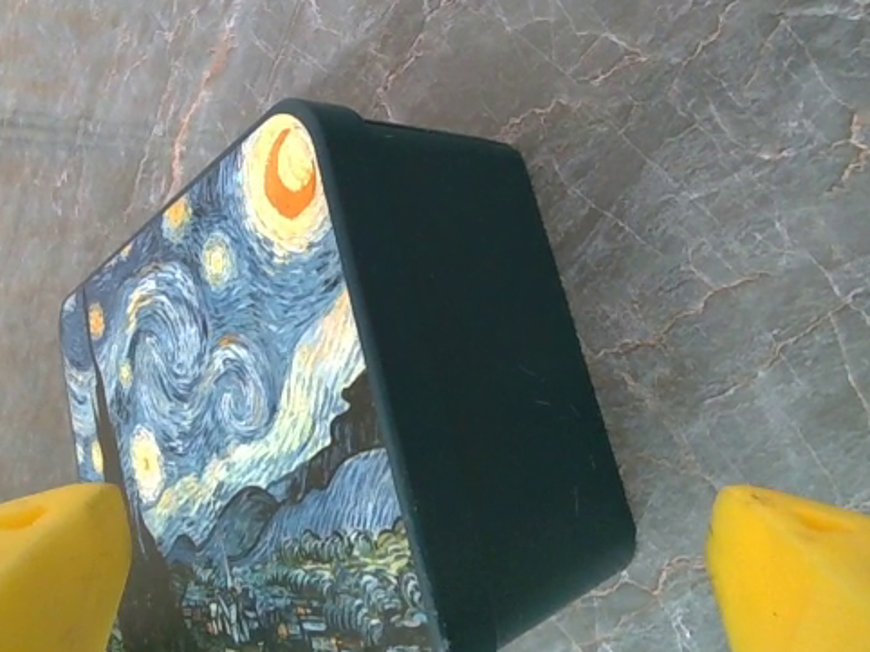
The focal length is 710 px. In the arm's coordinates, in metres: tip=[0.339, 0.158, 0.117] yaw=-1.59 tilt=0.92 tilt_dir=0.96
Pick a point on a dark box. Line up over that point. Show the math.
Dark box: at (462, 421)
Going straight down, the gripper lands at: (738, 408)
Offset right in the picture ~ -0.034 m
Offset up in the picture ~ -0.001 m
Picture right, in the arm's axes = (cos(yaw), sin(yaw)) = (cos(-1.59), sin(-1.59)) = (-0.019, -1.000)
Picture up, in the arm's axes = (-sin(yaw), cos(yaw)) = (1.000, -0.019)
Move = offset right * picture right + offset up * picture up = -0.034 * (-0.019, -1.000) + (-0.001) * (1.000, -0.019) = (0.000, 0.034) m
Goal = tip + move = (0.339, 0.158) + (0.000, 0.034) = (0.339, 0.192) m
Length of the move = sqrt(0.000**2 + 0.034**2) = 0.034 m
Lined up already (within 0.02 m)? 0.034 >= 0.02, so no
